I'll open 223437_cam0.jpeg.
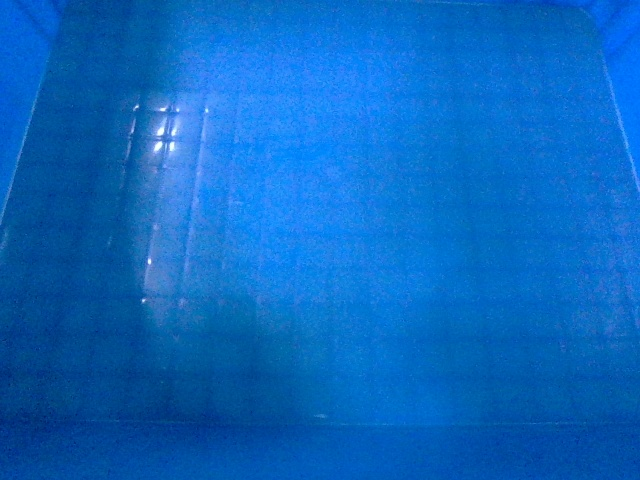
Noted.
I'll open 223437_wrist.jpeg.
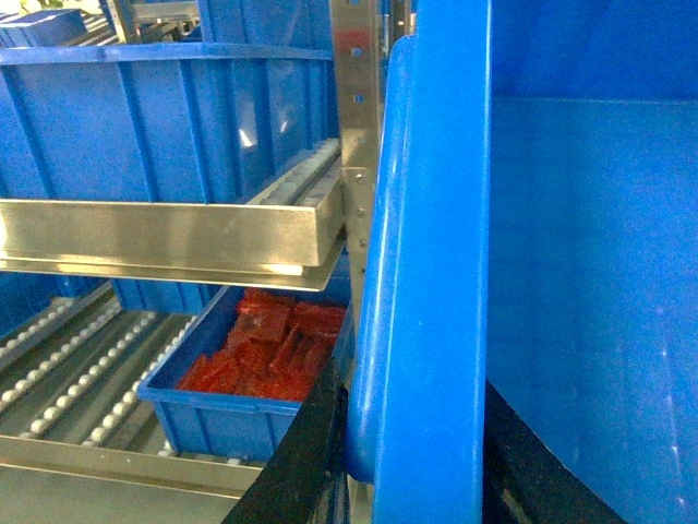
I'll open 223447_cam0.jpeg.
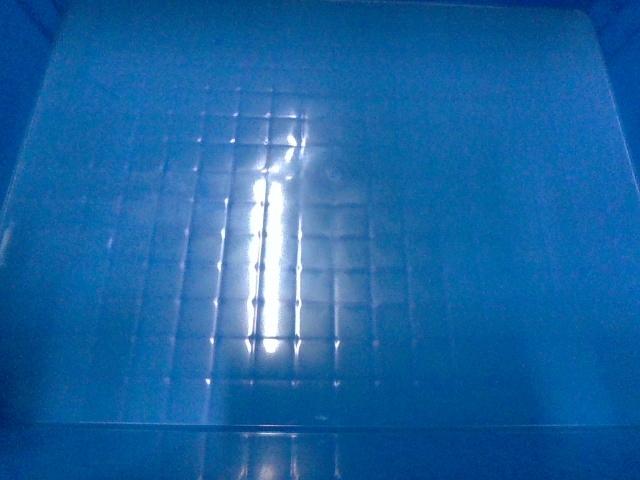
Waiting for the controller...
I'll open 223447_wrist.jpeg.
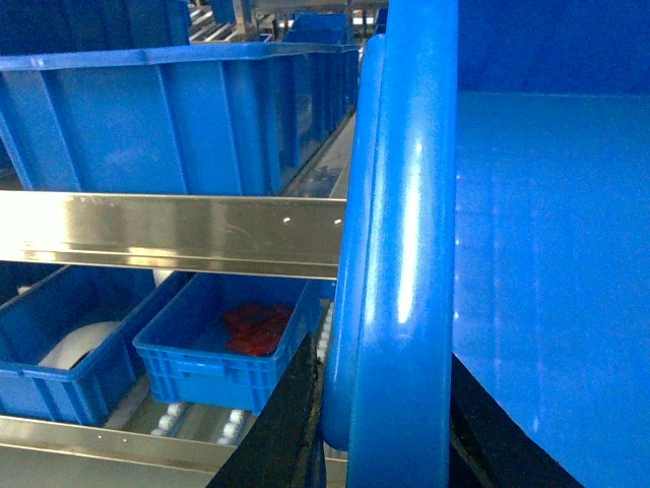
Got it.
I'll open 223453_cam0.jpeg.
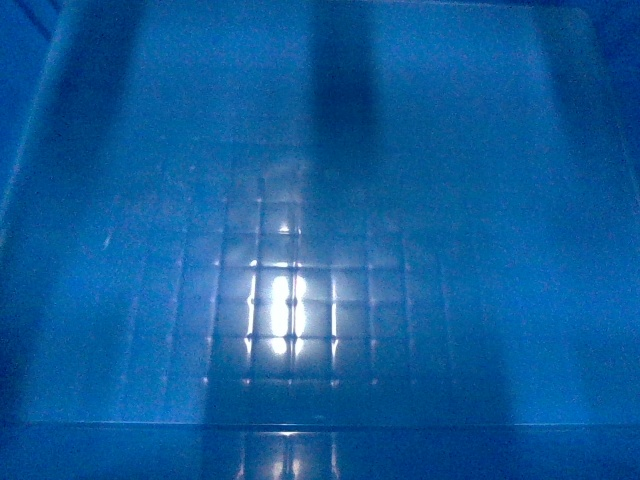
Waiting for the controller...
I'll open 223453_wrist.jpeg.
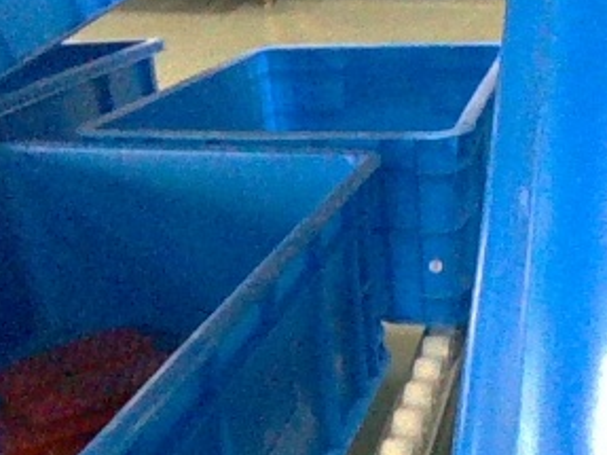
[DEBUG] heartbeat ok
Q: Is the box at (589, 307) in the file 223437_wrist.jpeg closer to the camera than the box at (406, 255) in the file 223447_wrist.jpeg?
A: No
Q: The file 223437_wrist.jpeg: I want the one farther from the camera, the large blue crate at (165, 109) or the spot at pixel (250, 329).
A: spot at pixel (250, 329)
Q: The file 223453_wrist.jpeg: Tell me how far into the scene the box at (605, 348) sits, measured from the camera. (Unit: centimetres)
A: 7.0
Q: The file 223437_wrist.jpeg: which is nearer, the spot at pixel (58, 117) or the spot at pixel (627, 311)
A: spot at pixel (627, 311)
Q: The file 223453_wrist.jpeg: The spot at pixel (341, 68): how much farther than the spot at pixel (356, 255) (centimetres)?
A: 49.2
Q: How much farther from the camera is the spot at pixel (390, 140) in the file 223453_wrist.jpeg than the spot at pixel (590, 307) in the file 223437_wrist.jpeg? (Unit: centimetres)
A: 40.1
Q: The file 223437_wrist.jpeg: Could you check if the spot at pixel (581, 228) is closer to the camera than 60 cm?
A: Yes
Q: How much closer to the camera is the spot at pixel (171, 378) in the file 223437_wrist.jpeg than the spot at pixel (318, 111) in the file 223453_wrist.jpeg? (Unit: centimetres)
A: 16.2
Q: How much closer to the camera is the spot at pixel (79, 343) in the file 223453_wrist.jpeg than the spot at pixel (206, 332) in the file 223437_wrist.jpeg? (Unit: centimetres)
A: 35.8
